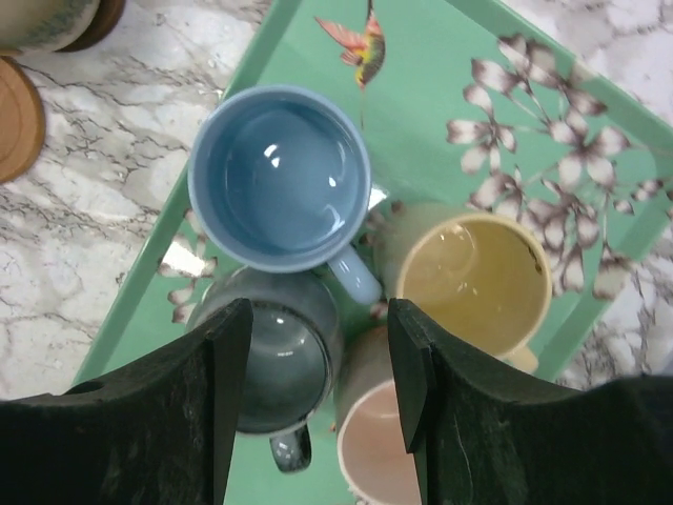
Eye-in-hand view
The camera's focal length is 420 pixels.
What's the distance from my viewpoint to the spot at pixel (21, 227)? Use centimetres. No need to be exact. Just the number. 29
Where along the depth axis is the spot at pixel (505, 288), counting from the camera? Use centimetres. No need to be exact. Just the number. 25
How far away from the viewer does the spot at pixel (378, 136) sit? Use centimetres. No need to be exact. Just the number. 28
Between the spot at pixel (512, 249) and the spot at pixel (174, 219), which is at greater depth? spot at pixel (174, 219)
